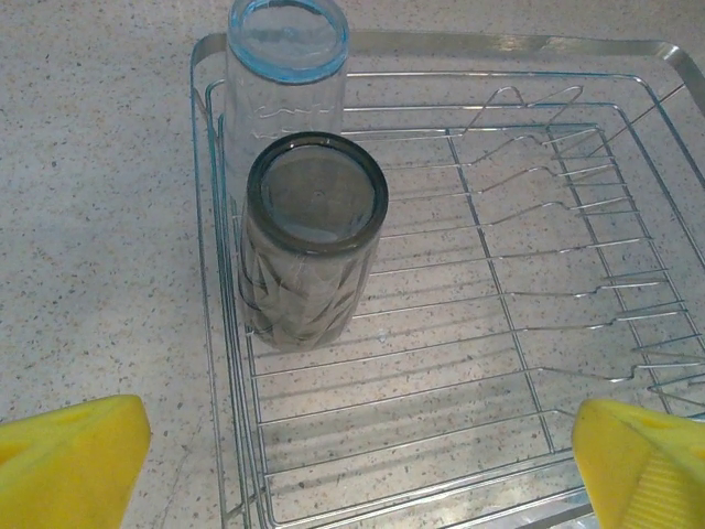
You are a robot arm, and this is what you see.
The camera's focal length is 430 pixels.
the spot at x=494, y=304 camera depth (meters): 0.36
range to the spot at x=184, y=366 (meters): 0.30
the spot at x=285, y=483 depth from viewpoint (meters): 0.28
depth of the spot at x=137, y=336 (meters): 0.30
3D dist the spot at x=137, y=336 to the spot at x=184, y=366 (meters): 0.04
